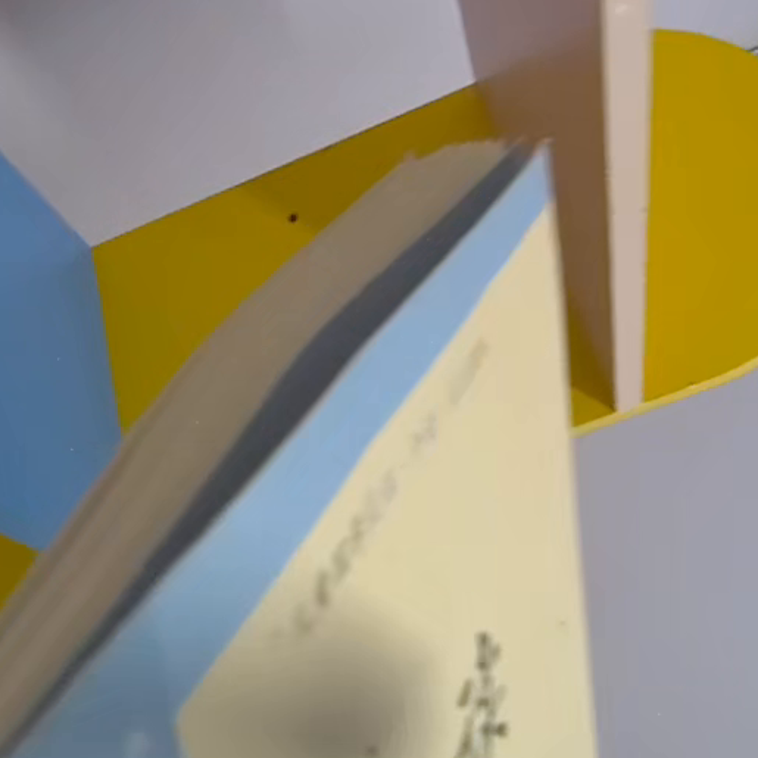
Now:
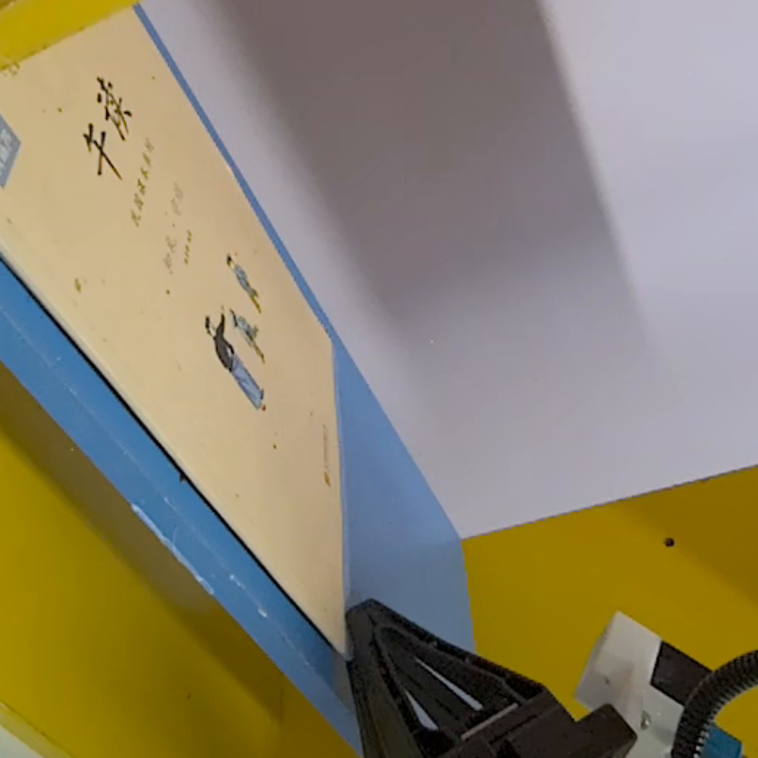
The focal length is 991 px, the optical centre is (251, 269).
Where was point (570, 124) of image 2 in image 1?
out of view
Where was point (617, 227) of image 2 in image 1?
out of view
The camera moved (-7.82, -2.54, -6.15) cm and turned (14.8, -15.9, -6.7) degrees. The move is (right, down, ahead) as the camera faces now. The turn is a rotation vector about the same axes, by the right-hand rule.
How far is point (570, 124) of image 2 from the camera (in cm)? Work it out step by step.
Same point in image 1: out of view, so can't triangulate
Depth ≈ 66.4 cm
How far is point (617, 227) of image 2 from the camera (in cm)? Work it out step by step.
Same point in image 1: out of view, so can't triangulate
Depth ≈ 72.1 cm
